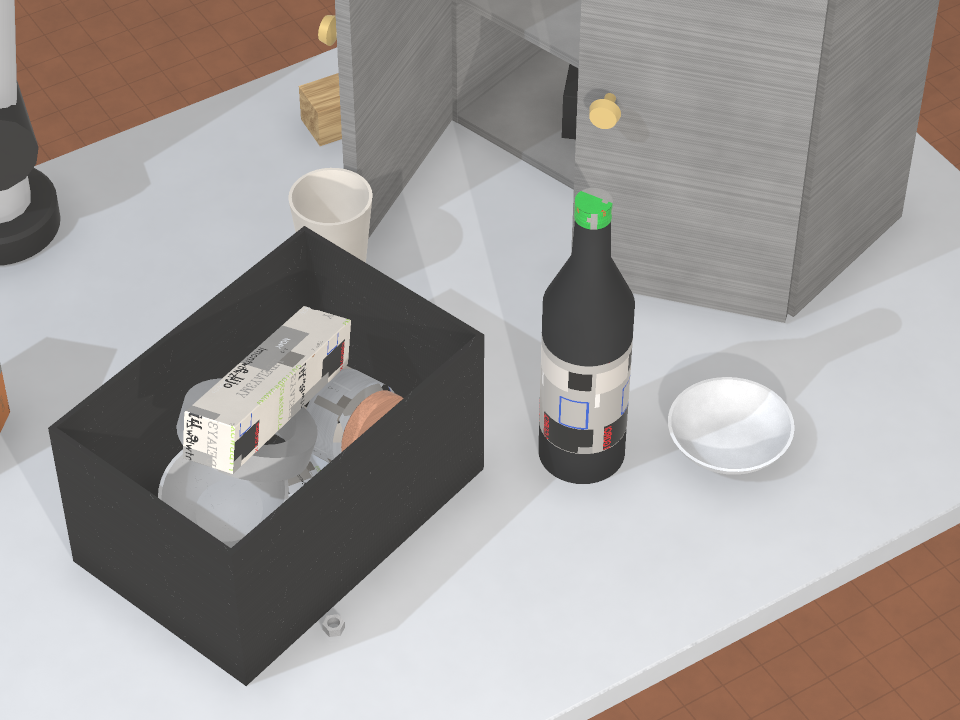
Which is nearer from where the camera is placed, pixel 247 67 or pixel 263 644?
pixel 263 644

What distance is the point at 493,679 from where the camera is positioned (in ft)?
6.61

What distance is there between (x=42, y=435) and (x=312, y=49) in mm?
1742

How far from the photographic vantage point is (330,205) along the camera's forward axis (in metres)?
2.29

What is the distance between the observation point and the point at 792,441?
2190 mm

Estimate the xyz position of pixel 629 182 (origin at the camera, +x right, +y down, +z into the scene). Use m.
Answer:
(0.133, -0.158, 2.211)

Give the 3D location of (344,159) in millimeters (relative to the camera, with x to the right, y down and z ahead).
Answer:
(-124, -183, 2271)

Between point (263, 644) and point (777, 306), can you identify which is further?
point (777, 306)

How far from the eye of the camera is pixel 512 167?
243.1 centimetres

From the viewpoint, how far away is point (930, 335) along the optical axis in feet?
7.47

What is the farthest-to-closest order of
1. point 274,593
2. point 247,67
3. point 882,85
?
point 247,67 → point 882,85 → point 274,593

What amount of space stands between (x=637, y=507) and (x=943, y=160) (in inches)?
21.39

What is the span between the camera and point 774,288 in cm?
225.6

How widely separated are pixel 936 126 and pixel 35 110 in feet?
4.43

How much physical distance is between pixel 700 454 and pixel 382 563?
0.979 feet

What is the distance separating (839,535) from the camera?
6.948 ft

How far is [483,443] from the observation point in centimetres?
214.2
